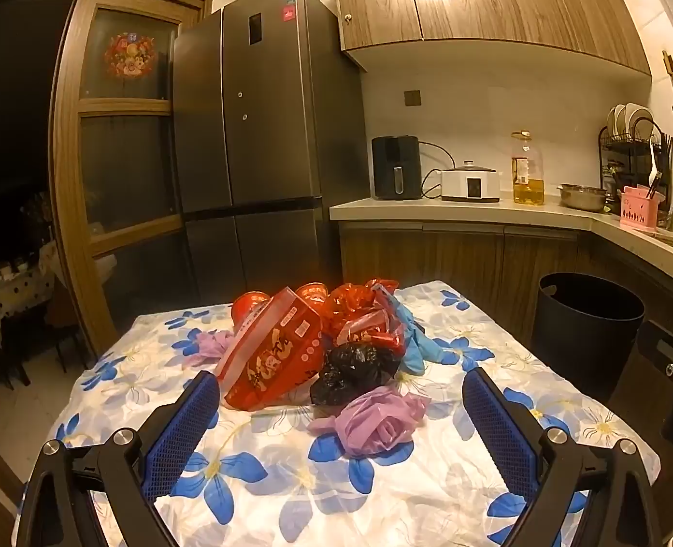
Input: Range to the dark fridge located at (264, 135)? [millimeters]
Output: 967
Input: How far is the blue bag located at (411, 338) from where the picture was taken? [millimeters]
Output: 377
Input: How far does the black plastic bag located at (353, 370) sit from the blue bag located at (411, 338)? [millimeters]
Output: 121
Input: Which is further off, the red snack bag located at (276, 358) or the crumpled purple bag located at (375, 423)?
Output: red snack bag
Input: Give the depth of pixel (370, 46) relative to the camera. [millimeters]
Output: 1018
Input: When you look at this photo, can you tell me which of the two, the black plastic bag located at (353, 370) or the flowered cloth located at (293, 498), is positioned farther away from the camera that took it?
Output: black plastic bag
